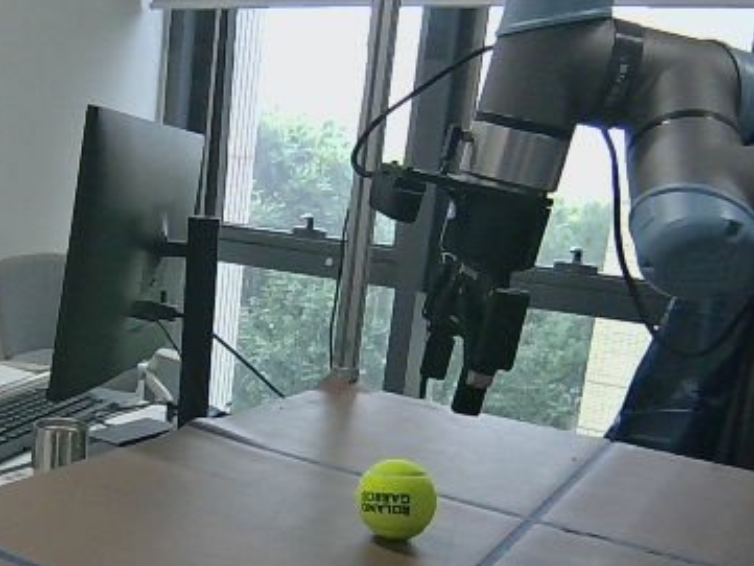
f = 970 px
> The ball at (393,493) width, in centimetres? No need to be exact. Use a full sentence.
From the image, the width of the ball at (393,493) is estimated at 6 cm.
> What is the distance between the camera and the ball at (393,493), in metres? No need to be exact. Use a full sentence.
The z-distance from the camera to the ball at (393,493) is 0.80 m.
